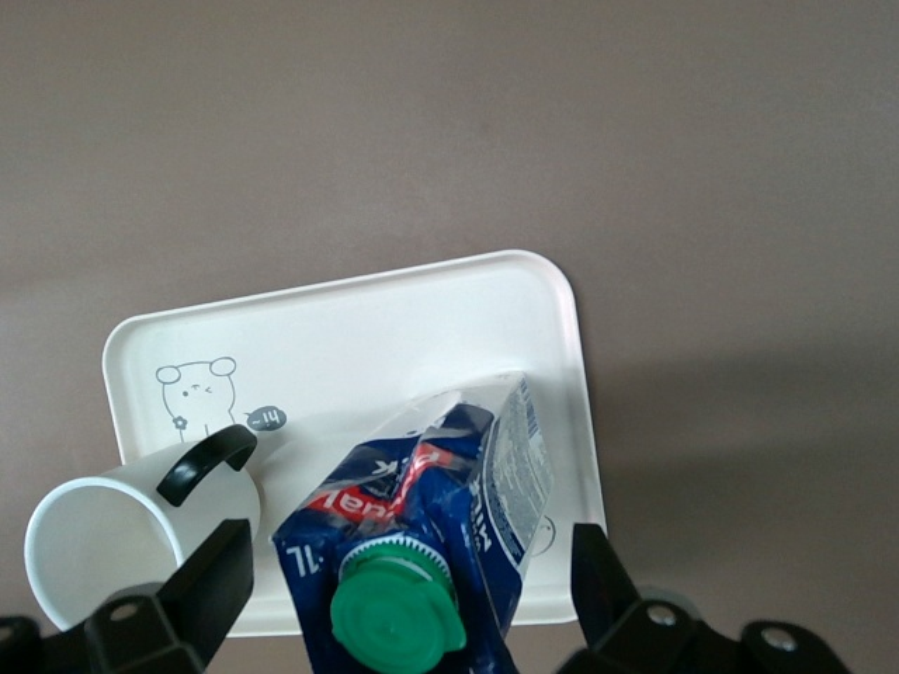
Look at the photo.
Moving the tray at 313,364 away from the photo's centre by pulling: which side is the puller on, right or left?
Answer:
left
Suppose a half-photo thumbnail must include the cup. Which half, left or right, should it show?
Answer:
left
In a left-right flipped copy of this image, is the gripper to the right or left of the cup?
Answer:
left
